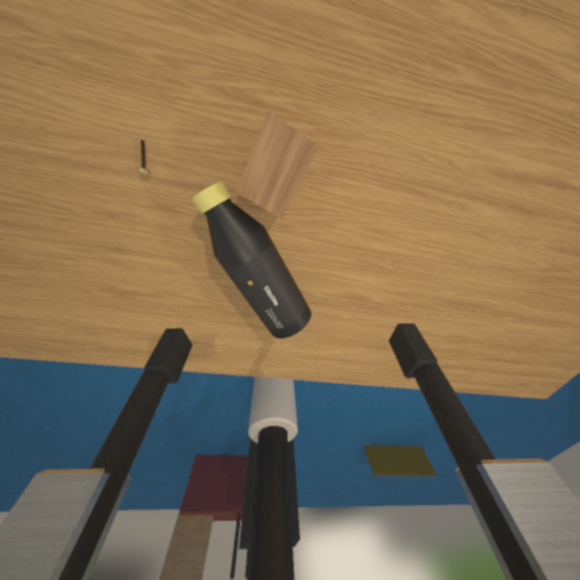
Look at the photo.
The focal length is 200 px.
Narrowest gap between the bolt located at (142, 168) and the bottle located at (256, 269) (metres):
0.049 metres
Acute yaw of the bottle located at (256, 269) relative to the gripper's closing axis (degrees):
64 degrees
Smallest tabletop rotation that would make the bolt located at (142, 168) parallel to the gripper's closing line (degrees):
73 degrees
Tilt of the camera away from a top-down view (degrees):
28 degrees
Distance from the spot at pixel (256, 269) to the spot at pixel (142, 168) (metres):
0.133 metres
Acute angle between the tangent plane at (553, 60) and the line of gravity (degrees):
90 degrees
